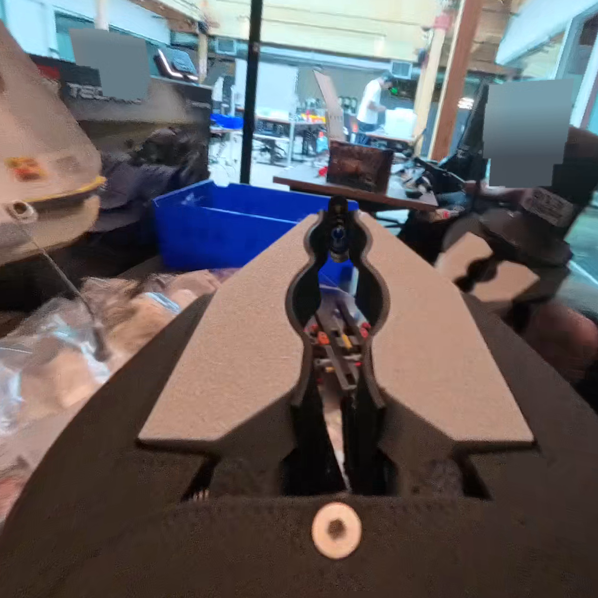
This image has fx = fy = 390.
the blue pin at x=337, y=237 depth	13.4 cm.
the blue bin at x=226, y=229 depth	55.6 cm.
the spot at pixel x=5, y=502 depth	24.3 cm.
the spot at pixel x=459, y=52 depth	330.7 cm.
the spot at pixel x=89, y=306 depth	42.7 cm.
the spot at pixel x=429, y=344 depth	7.9 cm.
